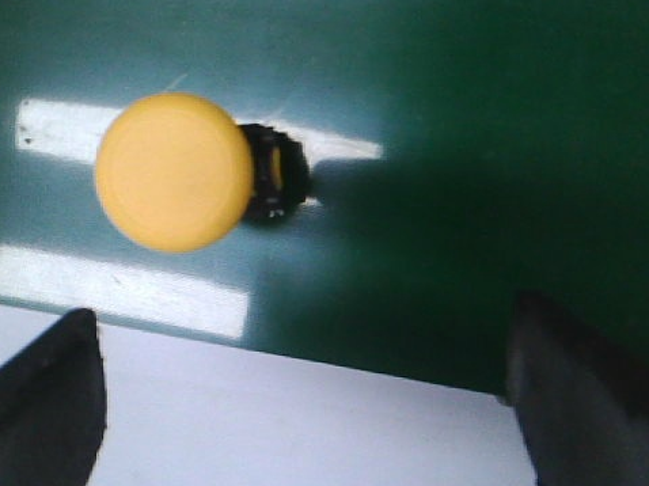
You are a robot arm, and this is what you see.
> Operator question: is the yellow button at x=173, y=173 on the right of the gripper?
no
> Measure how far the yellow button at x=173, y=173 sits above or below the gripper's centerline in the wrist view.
2.3 cm up
